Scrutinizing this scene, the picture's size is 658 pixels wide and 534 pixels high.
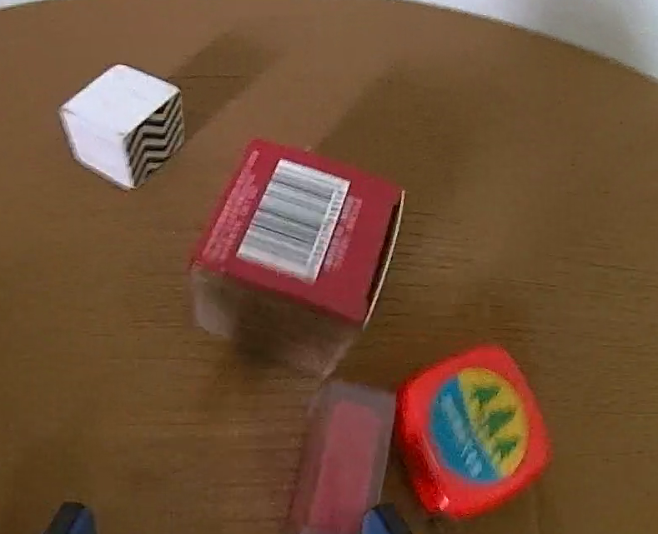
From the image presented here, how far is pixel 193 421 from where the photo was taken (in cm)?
14.4

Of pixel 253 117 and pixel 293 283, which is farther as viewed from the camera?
pixel 253 117

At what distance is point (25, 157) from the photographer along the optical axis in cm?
18.0

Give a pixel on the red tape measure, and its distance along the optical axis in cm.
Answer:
(474, 427), 15.2 cm

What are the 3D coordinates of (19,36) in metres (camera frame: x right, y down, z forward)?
(-0.153, -0.133, 0.219)

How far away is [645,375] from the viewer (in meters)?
0.187

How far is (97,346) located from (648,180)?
0.283m

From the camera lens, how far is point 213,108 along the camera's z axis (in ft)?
0.670

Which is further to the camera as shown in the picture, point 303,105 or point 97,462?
point 303,105

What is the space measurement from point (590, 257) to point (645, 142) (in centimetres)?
12.1

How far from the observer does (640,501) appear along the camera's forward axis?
16.2 cm

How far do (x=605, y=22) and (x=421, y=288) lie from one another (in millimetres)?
259

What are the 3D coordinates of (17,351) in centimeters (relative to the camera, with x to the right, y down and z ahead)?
(-10.1, 2.5, 14.3)

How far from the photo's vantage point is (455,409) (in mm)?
154

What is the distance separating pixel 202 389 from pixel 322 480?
46mm

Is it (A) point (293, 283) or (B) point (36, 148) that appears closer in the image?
(A) point (293, 283)

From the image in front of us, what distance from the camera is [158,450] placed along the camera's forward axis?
0.138 metres

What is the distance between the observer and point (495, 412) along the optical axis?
0.156m
